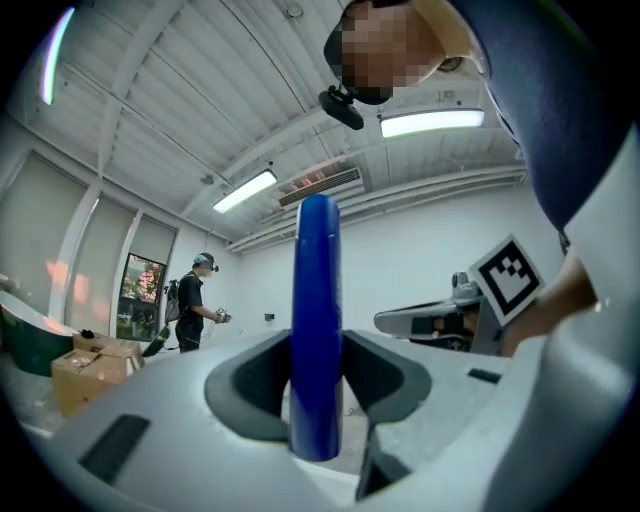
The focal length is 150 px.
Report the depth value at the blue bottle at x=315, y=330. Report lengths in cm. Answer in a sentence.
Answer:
The range from the camera to the blue bottle at x=315, y=330 is 7.3 cm.
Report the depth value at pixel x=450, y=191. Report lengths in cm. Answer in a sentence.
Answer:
The range from the camera to pixel x=450, y=191 is 178.6 cm.
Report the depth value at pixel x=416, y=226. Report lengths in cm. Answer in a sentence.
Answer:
The range from the camera to pixel x=416, y=226 is 202.8 cm.
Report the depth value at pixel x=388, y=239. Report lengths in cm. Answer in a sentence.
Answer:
The range from the camera to pixel x=388, y=239 is 216.7 cm.
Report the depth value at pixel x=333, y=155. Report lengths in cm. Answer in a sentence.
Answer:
The range from the camera to pixel x=333, y=155 is 171.5 cm.
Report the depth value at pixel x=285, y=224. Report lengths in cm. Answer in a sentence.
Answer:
The range from the camera to pixel x=285, y=224 is 249.2 cm.
